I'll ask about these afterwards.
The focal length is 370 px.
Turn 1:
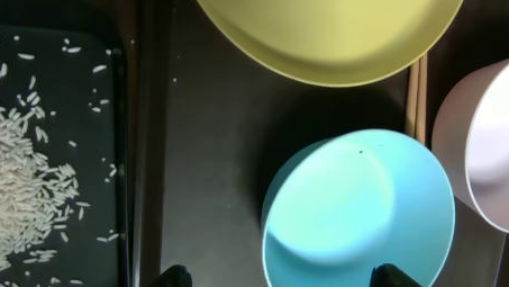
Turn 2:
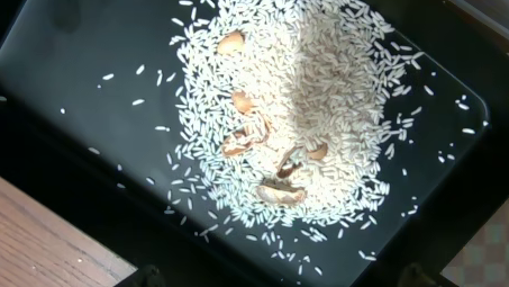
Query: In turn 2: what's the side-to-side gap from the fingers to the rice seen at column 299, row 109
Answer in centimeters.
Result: right by 1.2
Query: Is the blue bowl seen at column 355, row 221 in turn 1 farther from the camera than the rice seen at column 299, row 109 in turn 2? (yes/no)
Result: Yes
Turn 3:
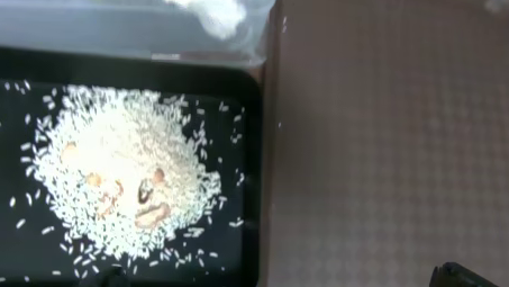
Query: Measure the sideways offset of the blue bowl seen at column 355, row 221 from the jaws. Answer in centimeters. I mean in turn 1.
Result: right by 5.3
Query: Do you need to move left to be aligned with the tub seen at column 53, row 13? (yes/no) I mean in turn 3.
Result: Yes
